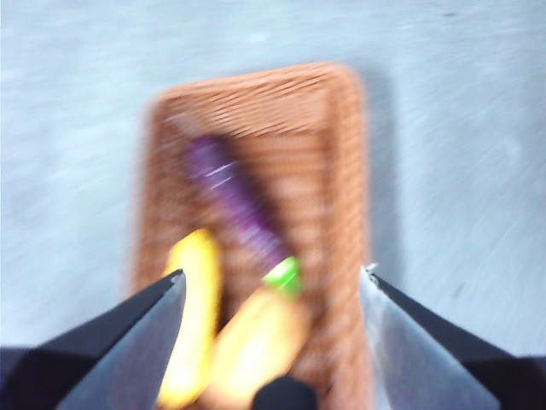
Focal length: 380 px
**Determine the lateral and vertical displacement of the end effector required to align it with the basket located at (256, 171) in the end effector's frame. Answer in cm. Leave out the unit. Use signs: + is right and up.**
[-2.2, -3.0]

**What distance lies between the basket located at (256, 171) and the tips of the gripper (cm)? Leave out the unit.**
23.8

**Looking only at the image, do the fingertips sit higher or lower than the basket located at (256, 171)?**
lower

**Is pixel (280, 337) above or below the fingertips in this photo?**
below

